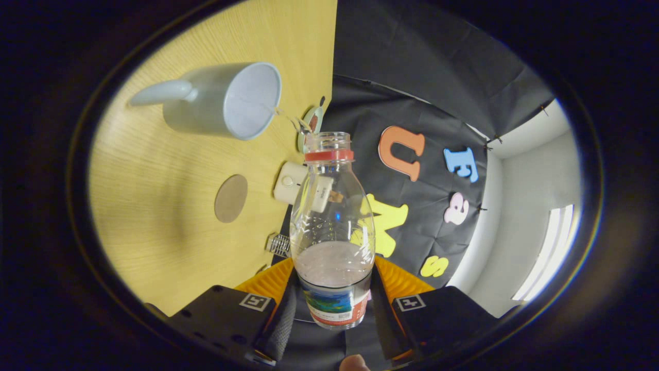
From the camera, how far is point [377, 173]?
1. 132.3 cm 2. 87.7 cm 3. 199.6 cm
2
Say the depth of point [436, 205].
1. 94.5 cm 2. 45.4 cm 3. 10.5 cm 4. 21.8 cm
1
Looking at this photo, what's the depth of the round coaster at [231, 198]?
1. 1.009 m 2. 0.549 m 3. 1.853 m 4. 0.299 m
4
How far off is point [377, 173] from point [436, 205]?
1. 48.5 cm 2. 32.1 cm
1
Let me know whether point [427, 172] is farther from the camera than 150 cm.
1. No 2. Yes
1
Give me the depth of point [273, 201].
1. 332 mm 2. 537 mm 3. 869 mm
2
